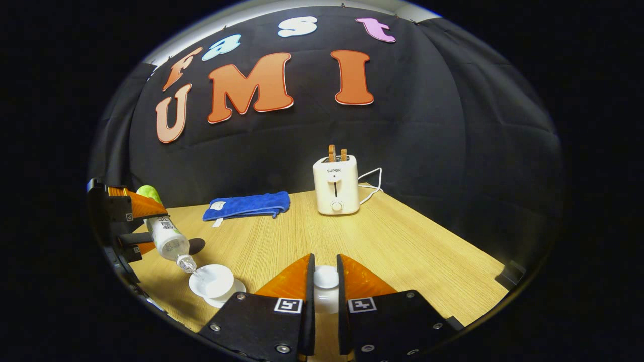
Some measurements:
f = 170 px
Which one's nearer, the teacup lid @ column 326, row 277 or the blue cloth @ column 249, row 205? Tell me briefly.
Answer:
The teacup lid is closer.
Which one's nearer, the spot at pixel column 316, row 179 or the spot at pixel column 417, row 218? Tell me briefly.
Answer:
The spot at pixel column 417, row 218 is closer.
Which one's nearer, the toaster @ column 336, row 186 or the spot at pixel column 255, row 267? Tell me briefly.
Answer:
The spot at pixel column 255, row 267 is closer.
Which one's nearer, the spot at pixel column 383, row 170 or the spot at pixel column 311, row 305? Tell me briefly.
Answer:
The spot at pixel column 311, row 305 is closer.
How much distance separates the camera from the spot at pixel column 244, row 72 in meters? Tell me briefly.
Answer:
Roughly 0.459 m.
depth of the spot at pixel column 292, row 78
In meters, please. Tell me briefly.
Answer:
Roughly 0.514 m from the viewpoint.
